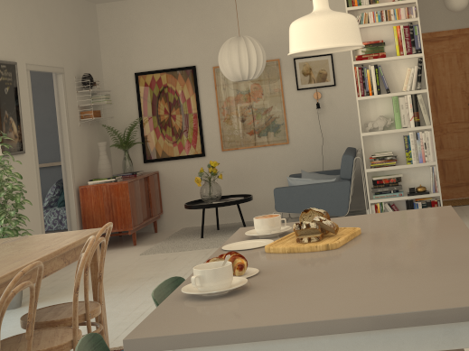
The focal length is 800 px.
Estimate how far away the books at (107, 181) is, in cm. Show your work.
Opposite edges: (87, 183), (122, 178)
True span ≈ 38.3 cm
Apparent span = √((122 − 87)² + (183 − 178)²) = 35 px
Depth = focal length × true span ÷ apparent span = 800 × 38.3 ÷ 35 = 875.4 cm
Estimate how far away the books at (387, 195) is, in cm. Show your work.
Opposite edges: (372, 196), (403, 194)
True span ≈ 30.2 cm
Apparent span = √((403 − 372)² + (196 − 194)²) = 31 px
Depth = focal length × true span ÷ apparent span = 800 × 30.2 ÷ 31 = 779.4 cm
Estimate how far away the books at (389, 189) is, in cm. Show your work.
Opposite edges: (372, 191), (402, 188)
True span ≈ 30.1 cm
Apparent span = √((402 − 372)² + (191 − 188)²) = 30 px
Depth = focal length × true span ÷ apparent span = 800 × 30.1 ÷ 30 = 802.7 cm
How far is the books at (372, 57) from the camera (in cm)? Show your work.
Opposite edges: (354, 58), (386, 55)
True span ≈ 32.1 cm
Apparent span = √((386 − 354)² + (58 − 55)²) = 32 px
Depth = focal length × true span ÷ apparent span = 800 × 32.1 ÷ 32 = 802.5 cm
